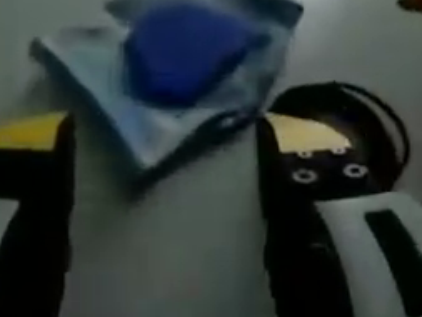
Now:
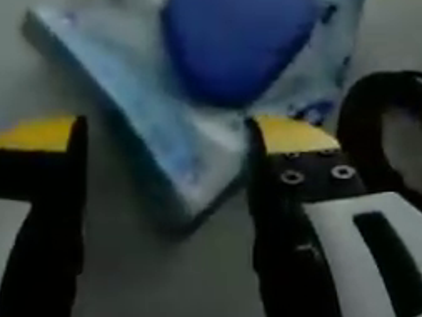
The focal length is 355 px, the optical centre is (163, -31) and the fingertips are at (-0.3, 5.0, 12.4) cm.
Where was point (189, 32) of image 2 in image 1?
[149, 56]
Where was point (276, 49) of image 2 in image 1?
[215, 67]
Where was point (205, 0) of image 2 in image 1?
[163, 33]
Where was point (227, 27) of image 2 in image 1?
[176, 52]
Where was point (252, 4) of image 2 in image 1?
[197, 36]
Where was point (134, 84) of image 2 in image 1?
[106, 90]
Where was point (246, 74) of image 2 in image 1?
[191, 84]
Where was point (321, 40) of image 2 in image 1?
[252, 61]
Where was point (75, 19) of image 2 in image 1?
[65, 47]
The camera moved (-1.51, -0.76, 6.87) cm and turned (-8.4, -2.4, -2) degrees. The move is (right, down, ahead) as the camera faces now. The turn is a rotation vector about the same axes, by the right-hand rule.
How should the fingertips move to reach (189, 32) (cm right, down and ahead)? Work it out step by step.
In image 1: (149, 56)
Lens distortion: small
With the camera's turn undone = (149, 56) rotated by (8.4, 2.4, 2) degrees = (162, 2)
Parallax in y = 2 - 32 = -30 px
Pixels from centre = 2 - (-31) = 33 px
Depth = (focal length × move down - pixels from centre × move ahead) / parallax = (355 × (-0.76) - 33 × 6.87) / (-30) = (-269.8 - 226.71) / (-30) = -496.51 / (-30) = 16.6 cm
Right of the camera = (x - centre x) × depth / focal length = (189 - 163) × 16.6 / 355 = 1.2 cm
Down from the camera = (y - centre y) × depth / focal length = (32 - (-31)) × 16.6 / 355 = 2.9 cm
Offset = (right, down, depth) - fingertips = (1.2, 2.9, 16.6) - (-0.3, 5.0, 12.4) = (1.5, -2.1, 4.2) cm
Between the fingers? no
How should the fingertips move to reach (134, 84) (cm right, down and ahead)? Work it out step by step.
In image 1: (106, 90)
Lens distortion: small
With the camera's turn undone = (106, 90) rotated by (8.4, 2.4, 2) degrees = (120, 32)
Parallax in y = 32 - 84 = -52 px
Pixels from centre = 32 - (-31) = 63 px
Depth = (focal length × move down - pixels from centre × move ahead) / parallax = (355 × (-0.76) - 63 × 6.87) / (-52) = (-269.8 - 432.81) / (-52) = -702.61 / (-52) = 13.5 cm
Right of the camera ≈ -1.1 cm
Down from the camera ≈ 4.6 cm
Offset = (right, down, depth) - fingertips = (-1.1, 4.6, 13.5) - (-0.3, 5.0, 12.4) = (-0.8, -0.4, 1.1) cm
Between the fingers? maybe
